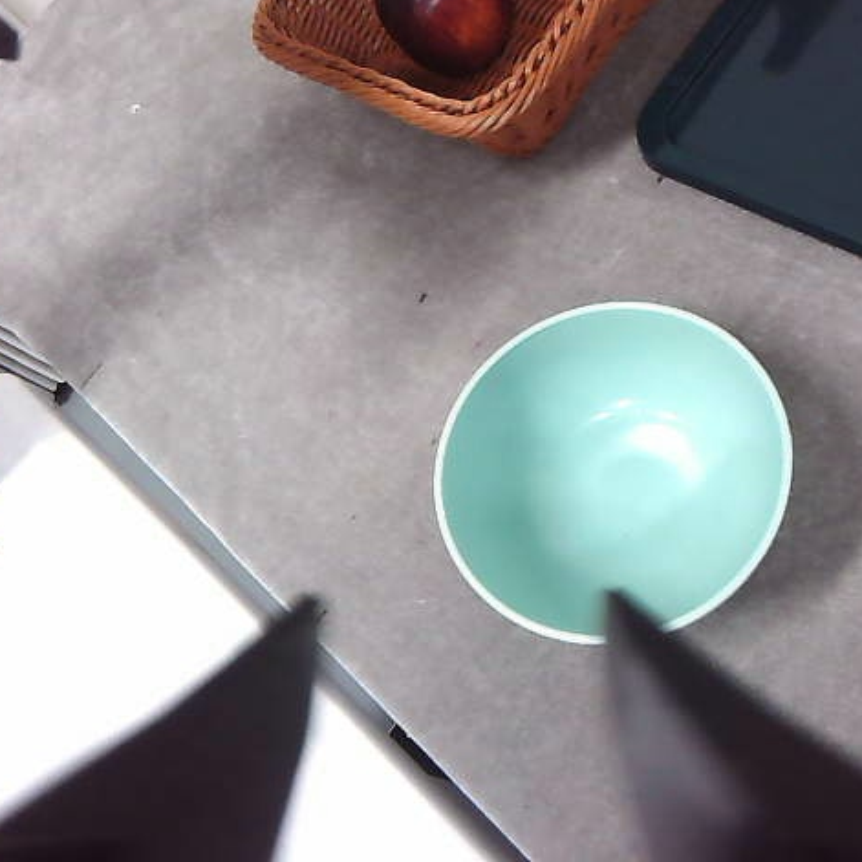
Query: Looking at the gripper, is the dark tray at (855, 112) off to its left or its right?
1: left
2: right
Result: 2
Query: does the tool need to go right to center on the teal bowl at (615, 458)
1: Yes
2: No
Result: 1
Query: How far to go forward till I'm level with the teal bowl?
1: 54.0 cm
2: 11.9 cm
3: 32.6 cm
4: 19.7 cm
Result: 4
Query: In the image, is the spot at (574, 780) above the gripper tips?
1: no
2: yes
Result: 1
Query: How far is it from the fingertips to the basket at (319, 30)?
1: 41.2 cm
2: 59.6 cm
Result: 1
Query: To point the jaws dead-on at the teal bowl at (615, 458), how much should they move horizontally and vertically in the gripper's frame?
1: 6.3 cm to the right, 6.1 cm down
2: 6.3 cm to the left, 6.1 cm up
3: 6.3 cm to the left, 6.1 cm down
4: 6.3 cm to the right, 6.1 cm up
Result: 1
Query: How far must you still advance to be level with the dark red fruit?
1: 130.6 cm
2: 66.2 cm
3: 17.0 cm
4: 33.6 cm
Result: 4
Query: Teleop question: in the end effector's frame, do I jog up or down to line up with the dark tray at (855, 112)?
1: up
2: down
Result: 1
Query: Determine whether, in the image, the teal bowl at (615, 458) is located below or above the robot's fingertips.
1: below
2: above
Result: 2
